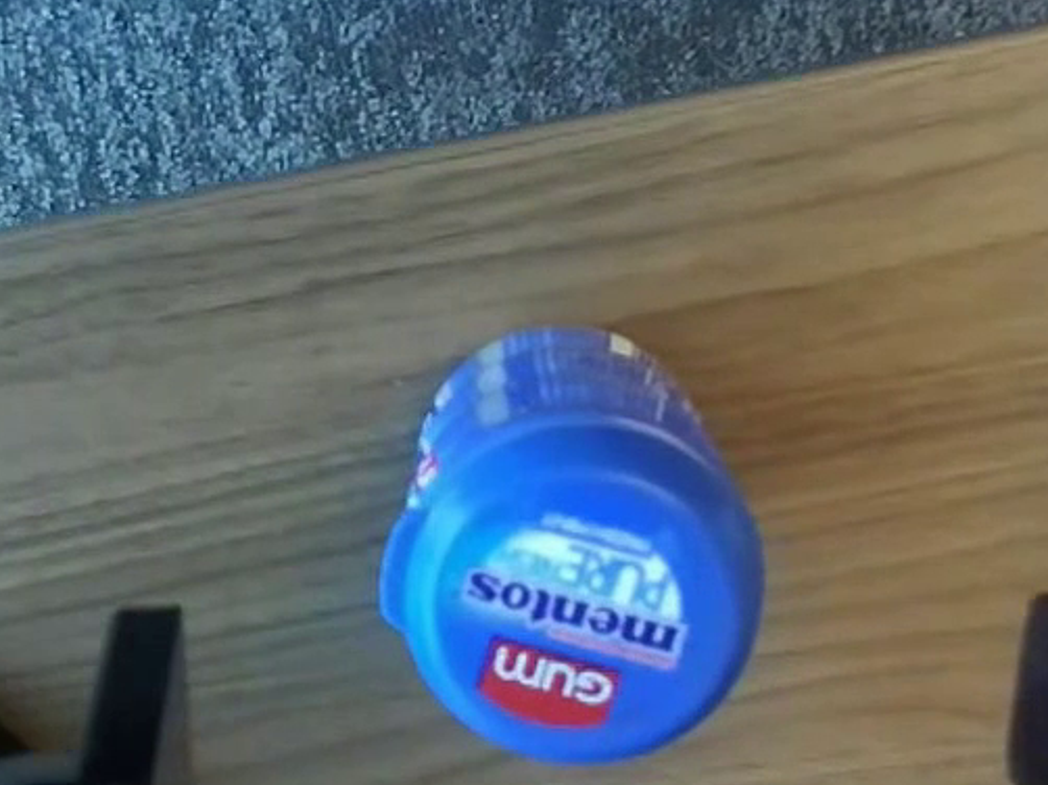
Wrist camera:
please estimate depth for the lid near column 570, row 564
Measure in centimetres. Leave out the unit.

22.3

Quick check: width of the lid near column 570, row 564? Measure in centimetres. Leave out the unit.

5.4

